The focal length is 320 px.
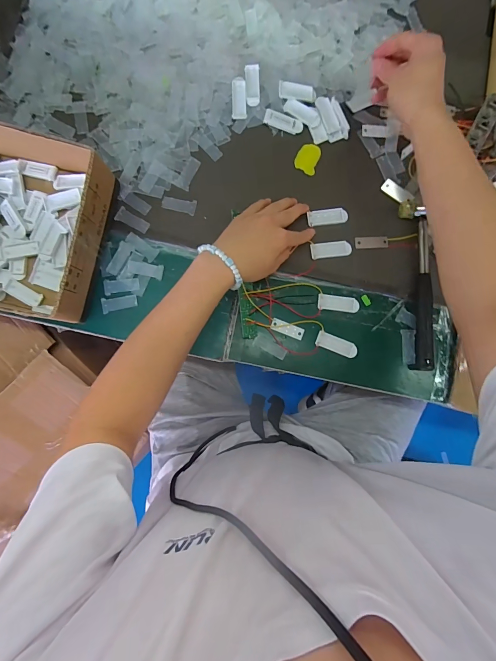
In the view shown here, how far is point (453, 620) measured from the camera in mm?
154

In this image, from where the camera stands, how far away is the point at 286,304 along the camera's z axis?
455mm

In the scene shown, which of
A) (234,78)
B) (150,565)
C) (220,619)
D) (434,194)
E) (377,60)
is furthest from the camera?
(234,78)

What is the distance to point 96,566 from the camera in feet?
0.736

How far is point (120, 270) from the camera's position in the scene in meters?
0.453

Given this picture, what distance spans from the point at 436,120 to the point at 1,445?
0.825 meters

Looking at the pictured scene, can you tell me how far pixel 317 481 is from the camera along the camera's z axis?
0.307 meters

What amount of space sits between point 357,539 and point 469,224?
0.316 m

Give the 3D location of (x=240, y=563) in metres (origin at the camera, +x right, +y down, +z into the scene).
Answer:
(-0.005, 0.148, 0.204)

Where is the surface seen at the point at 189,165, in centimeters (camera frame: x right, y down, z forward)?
(-8.5, -23.8, 46.4)

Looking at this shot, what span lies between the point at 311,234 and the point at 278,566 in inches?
15.08

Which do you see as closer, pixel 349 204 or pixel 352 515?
pixel 352 515

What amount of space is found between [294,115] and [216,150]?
0.421ft

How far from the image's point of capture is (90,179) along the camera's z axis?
37.8cm

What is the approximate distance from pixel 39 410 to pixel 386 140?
74.9 cm

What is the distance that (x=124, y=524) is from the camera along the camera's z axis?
0.271 meters

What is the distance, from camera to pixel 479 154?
467 mm

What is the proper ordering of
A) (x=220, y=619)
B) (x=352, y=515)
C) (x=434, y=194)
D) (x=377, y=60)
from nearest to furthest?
(x=220, y=619)
(x=352, y=515)
(x=434, y=194)
(x=377, y=60)

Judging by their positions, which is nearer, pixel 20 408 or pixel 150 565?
pixel 150 565

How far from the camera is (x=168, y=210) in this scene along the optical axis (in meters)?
0.462

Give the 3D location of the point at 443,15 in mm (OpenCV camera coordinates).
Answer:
(324, -521, 531)

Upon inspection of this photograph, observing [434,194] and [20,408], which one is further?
[20,408]

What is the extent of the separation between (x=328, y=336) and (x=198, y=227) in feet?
0.792
